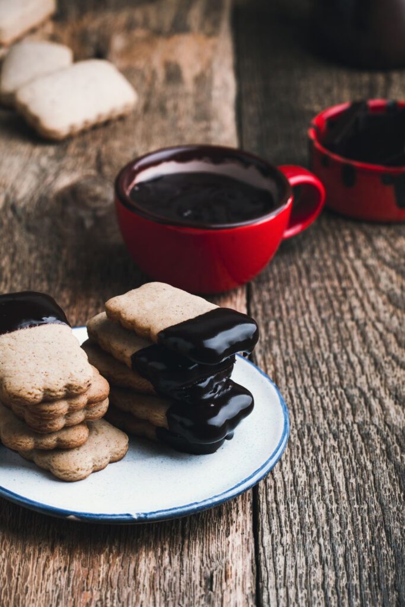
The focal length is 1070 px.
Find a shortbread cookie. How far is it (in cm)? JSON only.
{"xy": [183, 322], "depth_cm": 43.8}
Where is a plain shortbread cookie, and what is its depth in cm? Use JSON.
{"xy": [75, 99], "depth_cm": 72.0}
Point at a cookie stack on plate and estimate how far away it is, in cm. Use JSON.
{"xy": [172, 366], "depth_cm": 43.4}
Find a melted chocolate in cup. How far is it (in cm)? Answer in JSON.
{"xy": [204, 188], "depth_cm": 58.0}
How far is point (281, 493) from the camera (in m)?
0.46
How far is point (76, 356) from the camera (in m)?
0.43
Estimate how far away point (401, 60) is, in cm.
83.4
